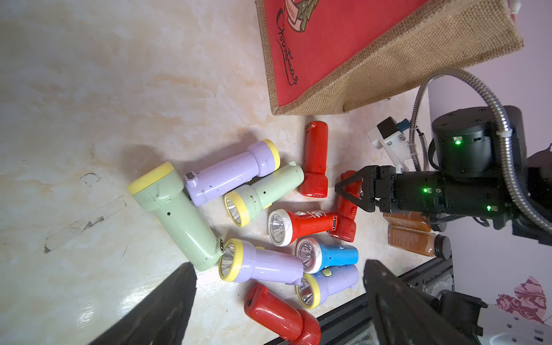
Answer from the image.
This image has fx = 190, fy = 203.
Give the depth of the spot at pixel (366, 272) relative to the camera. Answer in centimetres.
Its depth is about 9.2 cm.

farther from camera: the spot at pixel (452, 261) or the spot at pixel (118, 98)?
The spot at pixel (452, 261), I'd say.

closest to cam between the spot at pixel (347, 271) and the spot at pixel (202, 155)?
The spot at pixel (202, 155) is closer to the camera.

